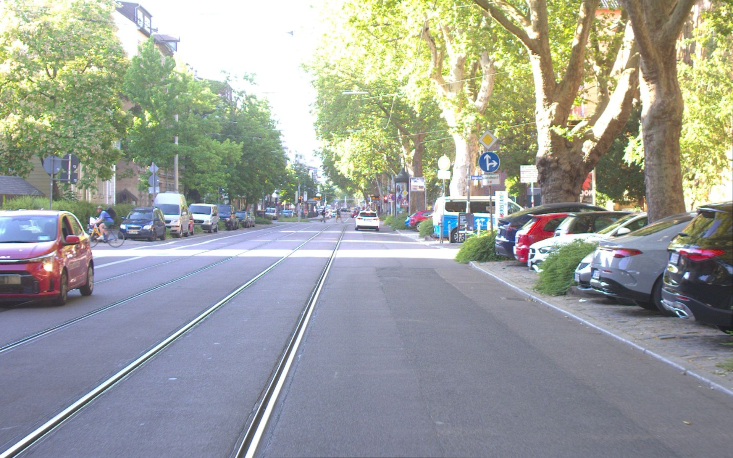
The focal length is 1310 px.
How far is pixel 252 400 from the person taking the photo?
10413 mm

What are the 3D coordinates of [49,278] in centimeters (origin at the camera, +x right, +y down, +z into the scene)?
(-479, 82, 1995)

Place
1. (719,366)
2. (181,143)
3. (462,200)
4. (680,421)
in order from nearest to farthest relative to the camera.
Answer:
(680,421)
(719,366)
(462,200)
(181,143)

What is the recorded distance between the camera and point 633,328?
1709cm

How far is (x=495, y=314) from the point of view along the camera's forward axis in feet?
64.6

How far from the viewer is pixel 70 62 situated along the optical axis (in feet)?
224

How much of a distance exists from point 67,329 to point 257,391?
6.28 metres

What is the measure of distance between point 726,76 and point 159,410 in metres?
46.6

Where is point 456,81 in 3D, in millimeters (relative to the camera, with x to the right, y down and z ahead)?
(4883, -7537, 69491)

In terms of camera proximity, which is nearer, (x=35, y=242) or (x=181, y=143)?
(x=35, y=242)

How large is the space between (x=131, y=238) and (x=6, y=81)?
824 inches

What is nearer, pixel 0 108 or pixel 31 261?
pixel 31 261

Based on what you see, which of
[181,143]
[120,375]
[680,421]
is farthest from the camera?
[181,143]

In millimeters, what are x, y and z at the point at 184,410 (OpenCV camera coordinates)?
(-1350, 1394, 9847)

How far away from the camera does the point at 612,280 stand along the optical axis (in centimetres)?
1875

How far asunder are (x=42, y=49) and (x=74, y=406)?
211 feet

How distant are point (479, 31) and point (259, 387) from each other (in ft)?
162

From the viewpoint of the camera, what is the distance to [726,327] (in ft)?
45.3

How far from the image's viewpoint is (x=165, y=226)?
203 ft

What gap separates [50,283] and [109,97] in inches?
2028

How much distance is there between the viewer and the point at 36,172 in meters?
68.9

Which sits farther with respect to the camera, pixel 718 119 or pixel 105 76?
pixel 105 76

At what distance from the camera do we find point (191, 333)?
16.0 meters
